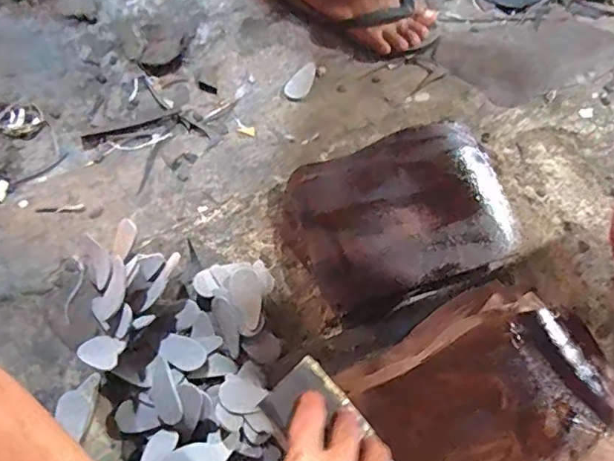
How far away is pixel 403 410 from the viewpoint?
17.31 inches

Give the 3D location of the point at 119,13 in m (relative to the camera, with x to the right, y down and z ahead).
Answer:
(-0.279, -0.322, 0.793)

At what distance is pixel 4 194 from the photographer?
682 millimetres

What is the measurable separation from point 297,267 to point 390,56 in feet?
1.22

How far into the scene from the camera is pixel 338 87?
78.5cm

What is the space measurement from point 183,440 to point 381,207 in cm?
34.5

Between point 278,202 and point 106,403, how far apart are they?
11.86 inches

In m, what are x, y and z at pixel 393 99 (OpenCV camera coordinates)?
(0.124, -0.187, 0.759)

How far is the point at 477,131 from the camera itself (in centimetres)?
72.4

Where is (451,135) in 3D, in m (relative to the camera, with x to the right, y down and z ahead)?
(0.189, -0.124, 0.695)

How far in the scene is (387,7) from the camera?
2.616ft

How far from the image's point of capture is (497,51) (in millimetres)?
807

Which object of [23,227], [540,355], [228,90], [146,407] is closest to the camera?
[540,355]

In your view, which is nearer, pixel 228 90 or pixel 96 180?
pixel 96 180

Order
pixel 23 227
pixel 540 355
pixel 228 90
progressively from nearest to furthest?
1. pixel 540 355
2. pixel 23 227
3. pixel 228 90

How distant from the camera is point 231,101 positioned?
77.6cm

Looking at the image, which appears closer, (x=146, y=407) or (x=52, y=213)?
(x=146, y=407)

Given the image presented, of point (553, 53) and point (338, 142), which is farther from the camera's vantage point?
point (553, 53)

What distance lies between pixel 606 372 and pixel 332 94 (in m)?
0.51

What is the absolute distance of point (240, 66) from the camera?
0.80 meters

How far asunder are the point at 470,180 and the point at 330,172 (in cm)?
18.2

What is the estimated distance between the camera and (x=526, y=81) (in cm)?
76.3

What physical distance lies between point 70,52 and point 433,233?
0.56 meters
